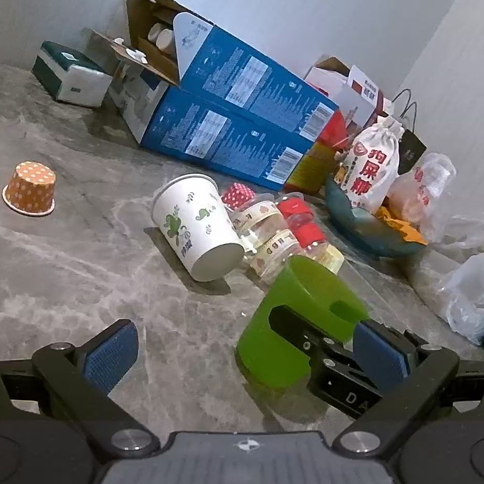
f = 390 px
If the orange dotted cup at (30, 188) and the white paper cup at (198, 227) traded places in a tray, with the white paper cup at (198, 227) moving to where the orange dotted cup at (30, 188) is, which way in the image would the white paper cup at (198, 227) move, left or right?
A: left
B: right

A

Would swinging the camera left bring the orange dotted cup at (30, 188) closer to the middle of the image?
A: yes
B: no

A

